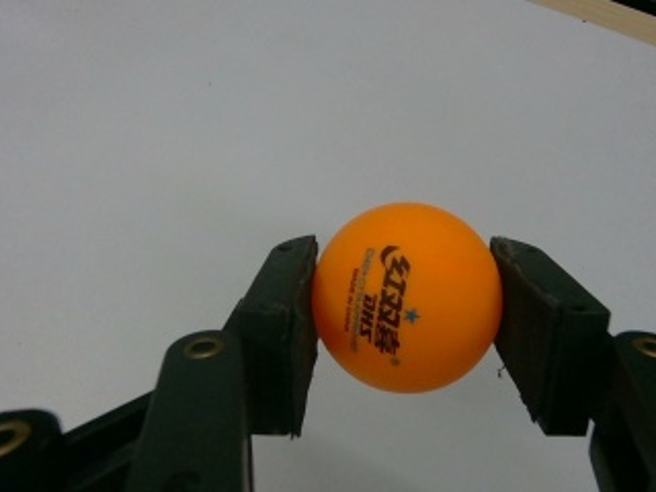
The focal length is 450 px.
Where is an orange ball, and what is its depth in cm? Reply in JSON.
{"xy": [406, 292], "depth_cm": 7.0}
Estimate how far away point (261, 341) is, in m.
0.064
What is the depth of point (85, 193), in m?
0.215
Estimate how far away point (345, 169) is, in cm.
23.8
